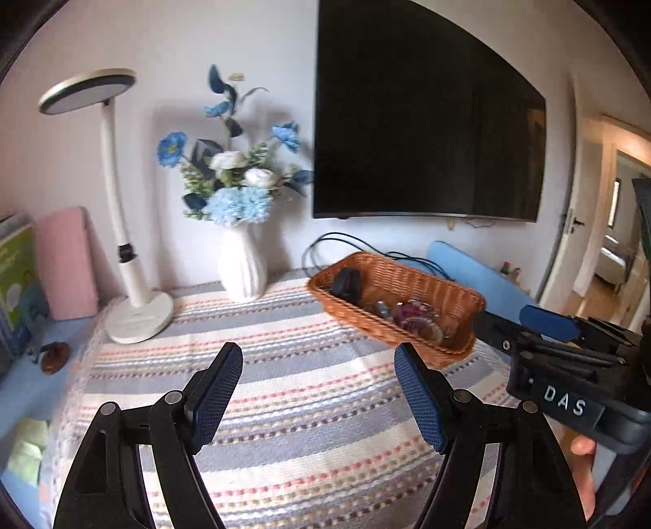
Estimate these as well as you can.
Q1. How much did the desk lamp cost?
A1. Can't tell from the photo.

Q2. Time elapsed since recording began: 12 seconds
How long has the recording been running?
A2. 12 seconds

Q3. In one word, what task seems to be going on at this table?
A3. Tidying

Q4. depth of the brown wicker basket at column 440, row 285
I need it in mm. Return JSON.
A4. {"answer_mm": 442}

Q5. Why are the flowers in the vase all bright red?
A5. They aren't red; the flowers in the vase are blue and white.

